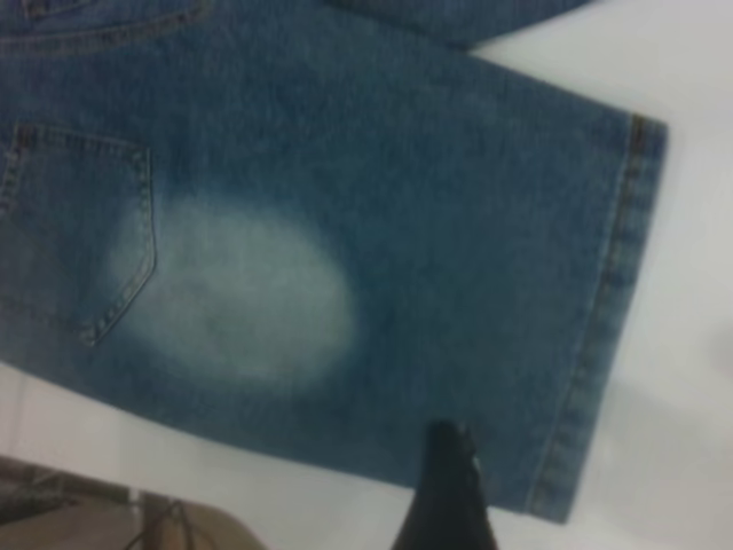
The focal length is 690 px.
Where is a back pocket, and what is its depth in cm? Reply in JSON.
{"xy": [77, 246], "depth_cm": 41.7}
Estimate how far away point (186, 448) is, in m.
0.397
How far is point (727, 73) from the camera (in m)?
0.305
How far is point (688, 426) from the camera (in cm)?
30.5
